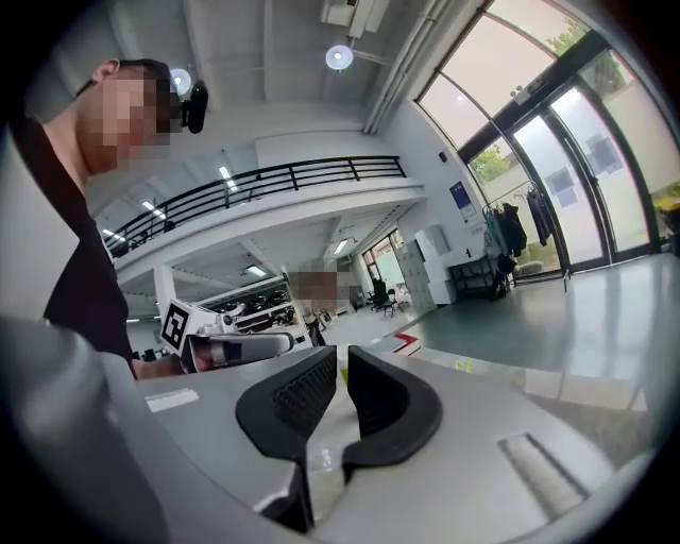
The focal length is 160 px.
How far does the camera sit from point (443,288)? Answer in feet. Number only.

9.6

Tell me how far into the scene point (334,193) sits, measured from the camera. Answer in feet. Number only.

8.6

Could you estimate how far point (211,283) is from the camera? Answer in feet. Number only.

13.9

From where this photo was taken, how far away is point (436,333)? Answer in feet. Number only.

7.0

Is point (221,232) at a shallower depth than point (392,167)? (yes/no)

Yes

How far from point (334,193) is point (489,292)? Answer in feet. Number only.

10.4

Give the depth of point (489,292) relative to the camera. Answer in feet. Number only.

7.1

